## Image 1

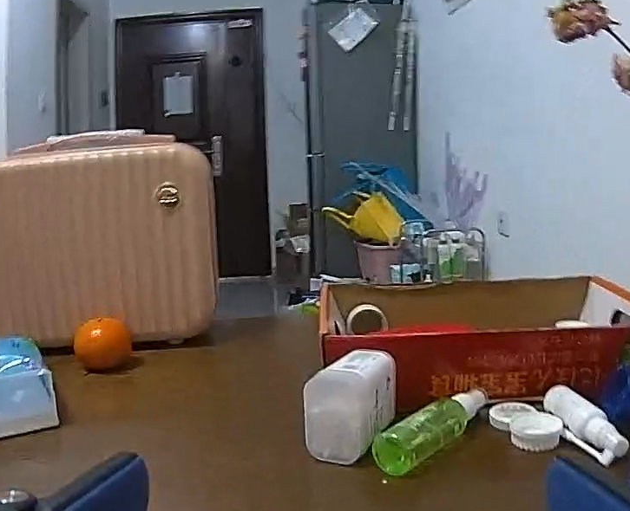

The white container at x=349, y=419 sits 440 mm from the camera.
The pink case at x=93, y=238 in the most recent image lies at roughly 718 mm from the camera.
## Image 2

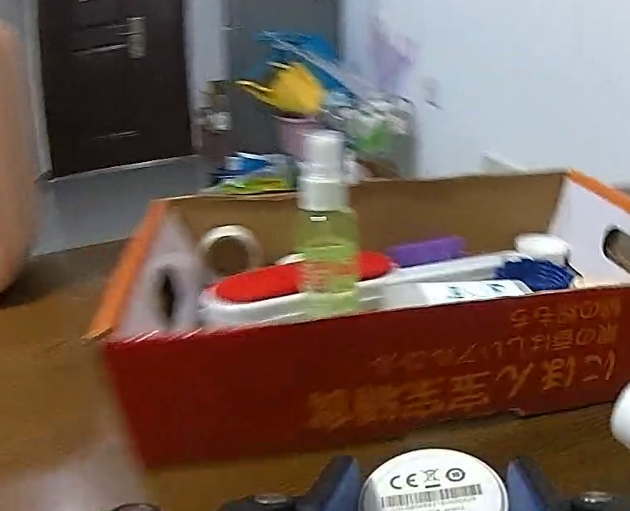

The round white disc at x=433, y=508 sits 125 mm from the camera.
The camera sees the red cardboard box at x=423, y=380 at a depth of 270 mm.
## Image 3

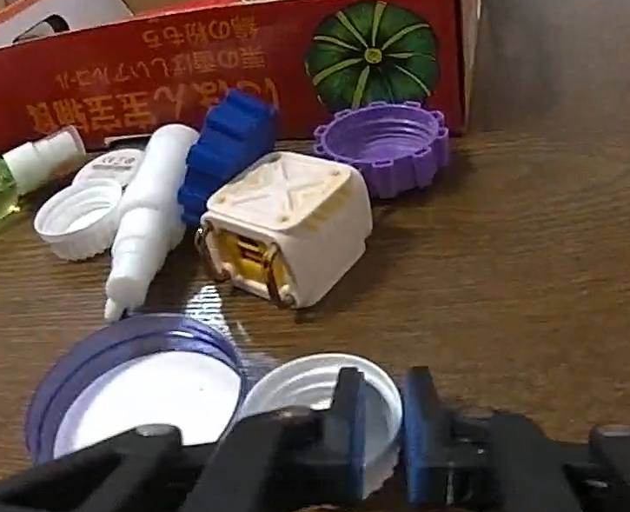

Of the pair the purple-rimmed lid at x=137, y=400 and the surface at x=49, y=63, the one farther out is the surface at x=49, y=63.
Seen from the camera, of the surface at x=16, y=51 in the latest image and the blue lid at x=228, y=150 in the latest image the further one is the surface at x=16, y=51 in the latest image.
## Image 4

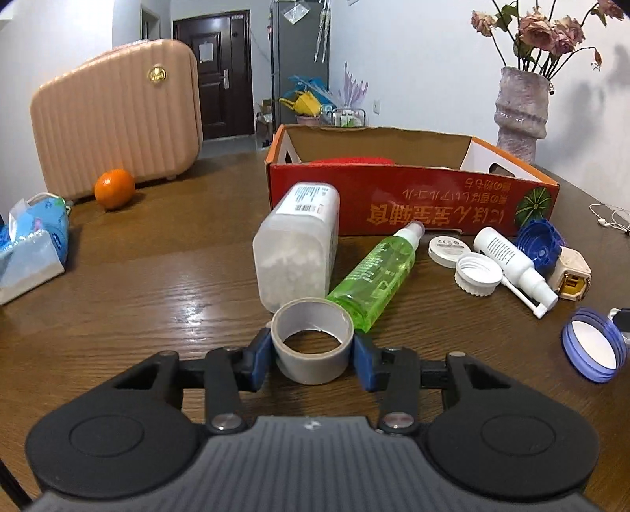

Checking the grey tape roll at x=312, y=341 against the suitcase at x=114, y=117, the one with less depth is the grey tape roll.
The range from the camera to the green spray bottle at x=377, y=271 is 183 mm.
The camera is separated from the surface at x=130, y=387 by 73 mm.
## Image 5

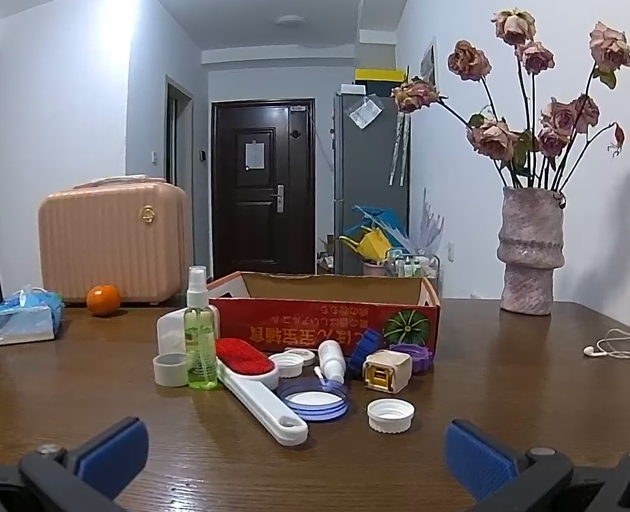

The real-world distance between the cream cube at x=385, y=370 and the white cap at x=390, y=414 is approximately 79 mm.
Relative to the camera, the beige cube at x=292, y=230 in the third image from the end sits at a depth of 196 mm.
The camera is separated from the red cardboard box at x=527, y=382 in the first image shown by 526 mm.
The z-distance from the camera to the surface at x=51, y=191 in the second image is 4199 mm.
